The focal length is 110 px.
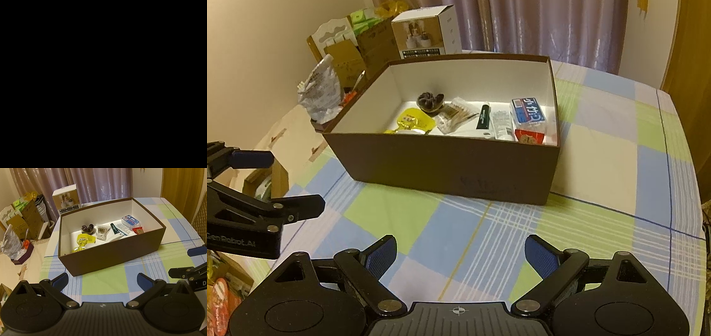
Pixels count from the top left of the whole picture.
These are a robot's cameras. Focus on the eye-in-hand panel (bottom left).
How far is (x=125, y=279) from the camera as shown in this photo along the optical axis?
0.326 metres

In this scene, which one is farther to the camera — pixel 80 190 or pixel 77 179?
pixel 80 190

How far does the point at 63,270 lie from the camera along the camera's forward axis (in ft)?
1.235

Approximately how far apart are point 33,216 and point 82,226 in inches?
38.77

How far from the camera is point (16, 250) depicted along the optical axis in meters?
0.796

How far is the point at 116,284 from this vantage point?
0.318 m

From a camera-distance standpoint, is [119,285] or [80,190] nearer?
[119,285]

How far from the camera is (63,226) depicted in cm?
40.2

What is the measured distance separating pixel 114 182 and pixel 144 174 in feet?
1.955

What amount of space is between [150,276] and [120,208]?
0.332m

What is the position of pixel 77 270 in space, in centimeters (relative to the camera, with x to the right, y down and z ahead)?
(-8.4, 6.1, 32.9)

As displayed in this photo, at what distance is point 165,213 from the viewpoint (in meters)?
0.524

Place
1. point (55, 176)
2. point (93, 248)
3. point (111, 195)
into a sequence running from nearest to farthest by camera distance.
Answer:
1. point (93, 248)
2. point (55, 176)
3. point (111, 195)

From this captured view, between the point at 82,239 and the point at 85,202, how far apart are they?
4.232 ft

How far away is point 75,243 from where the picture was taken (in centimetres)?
45.2

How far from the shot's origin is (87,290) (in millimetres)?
316

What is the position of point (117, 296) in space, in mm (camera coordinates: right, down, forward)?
(42, 132, 294)
